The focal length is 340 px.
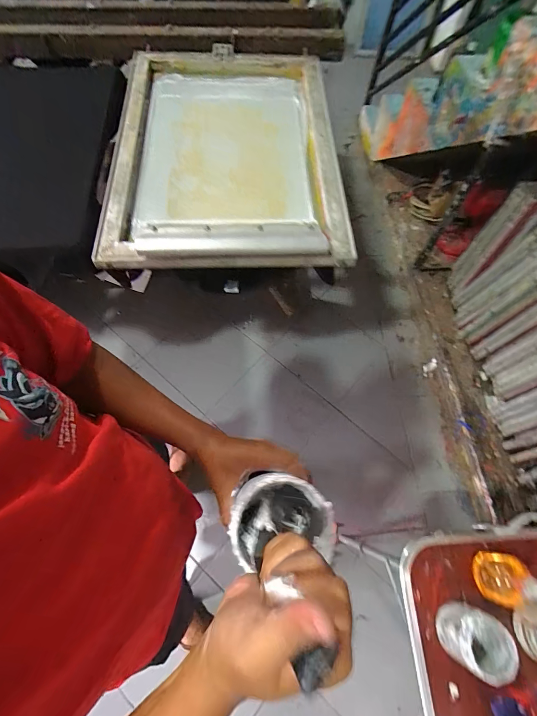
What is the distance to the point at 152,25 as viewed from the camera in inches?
34.91

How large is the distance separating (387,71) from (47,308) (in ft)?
8.313

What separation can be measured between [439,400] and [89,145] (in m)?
1.545

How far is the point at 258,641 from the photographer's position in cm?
17.4

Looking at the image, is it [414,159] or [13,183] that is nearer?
[13,183]

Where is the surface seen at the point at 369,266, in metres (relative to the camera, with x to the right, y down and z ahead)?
(0.555, -0.502, 1.872)

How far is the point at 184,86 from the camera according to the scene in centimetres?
87.1

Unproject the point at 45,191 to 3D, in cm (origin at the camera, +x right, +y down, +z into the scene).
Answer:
(-63.2, -47.3, 96.9)

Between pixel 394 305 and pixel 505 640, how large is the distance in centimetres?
140.8

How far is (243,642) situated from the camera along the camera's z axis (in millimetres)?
179

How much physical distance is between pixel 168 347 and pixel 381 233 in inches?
49.66

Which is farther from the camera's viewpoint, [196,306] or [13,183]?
[196,306]

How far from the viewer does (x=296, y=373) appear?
154.2 centimetres

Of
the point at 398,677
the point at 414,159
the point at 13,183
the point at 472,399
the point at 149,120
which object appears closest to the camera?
the point at 149,120

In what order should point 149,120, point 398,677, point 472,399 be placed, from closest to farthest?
1. point 149,120
2. point 398,677
3. point 472,399

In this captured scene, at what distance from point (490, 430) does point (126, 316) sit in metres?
1.647

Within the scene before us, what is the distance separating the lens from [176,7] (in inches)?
35.63

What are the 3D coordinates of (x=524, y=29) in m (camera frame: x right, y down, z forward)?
(0.722, -0.927, 0.963)

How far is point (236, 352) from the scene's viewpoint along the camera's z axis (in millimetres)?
1589

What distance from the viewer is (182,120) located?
2.562 ft

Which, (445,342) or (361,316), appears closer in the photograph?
(445,342)

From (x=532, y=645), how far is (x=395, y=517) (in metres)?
0.742

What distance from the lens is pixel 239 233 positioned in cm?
61.3
